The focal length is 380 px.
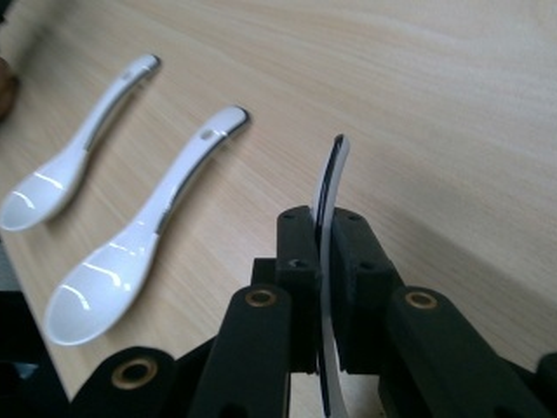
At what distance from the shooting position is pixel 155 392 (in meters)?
0.05

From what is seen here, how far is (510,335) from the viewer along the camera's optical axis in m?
0.10

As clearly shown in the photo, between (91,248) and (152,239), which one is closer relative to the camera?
(152,239)

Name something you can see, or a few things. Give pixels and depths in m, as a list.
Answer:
- white soup spoon [326, 248]: 0.094 m

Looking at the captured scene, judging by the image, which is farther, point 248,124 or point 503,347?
point 248,124

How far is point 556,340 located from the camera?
0.10m

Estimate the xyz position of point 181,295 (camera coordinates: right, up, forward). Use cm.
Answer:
(-4.3, -3.8, 16.8)

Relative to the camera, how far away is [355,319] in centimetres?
7.3

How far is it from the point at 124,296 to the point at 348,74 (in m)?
0.14

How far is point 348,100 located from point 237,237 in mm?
73

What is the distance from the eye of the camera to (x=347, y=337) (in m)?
0.07

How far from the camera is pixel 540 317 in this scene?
3.97 inches

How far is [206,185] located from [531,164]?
0.422 feet

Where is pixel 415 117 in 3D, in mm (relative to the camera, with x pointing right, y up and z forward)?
(49, 33, 135)

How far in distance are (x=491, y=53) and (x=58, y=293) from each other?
0.676 feet

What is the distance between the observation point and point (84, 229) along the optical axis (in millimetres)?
219

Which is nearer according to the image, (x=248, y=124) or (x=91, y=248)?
(x=248, y=124)

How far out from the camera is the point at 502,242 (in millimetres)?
110
